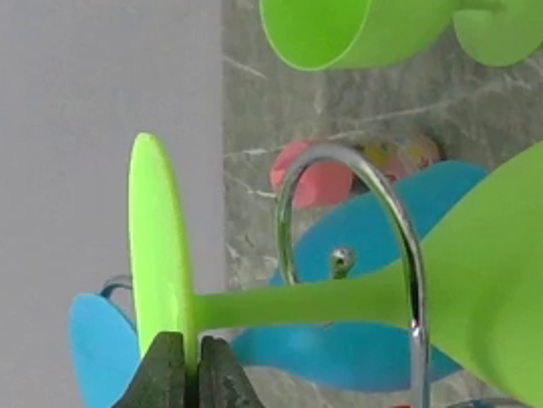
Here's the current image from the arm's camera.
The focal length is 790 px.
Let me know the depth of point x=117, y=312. 23.4 centimetres
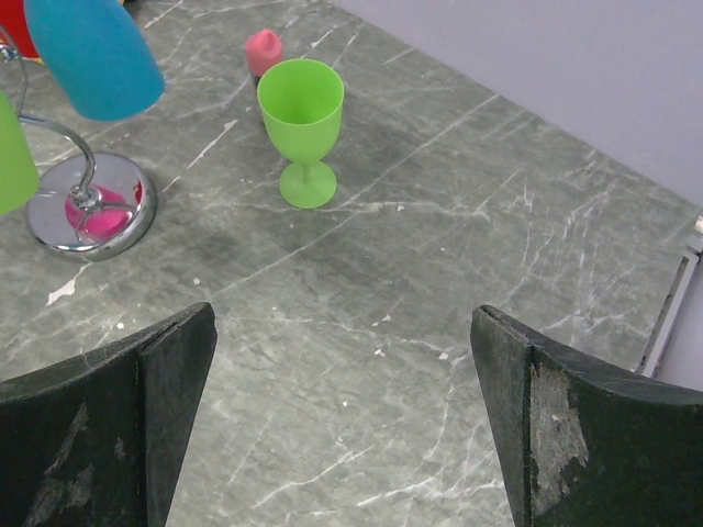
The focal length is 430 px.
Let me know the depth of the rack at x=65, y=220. 50.2 centimetres
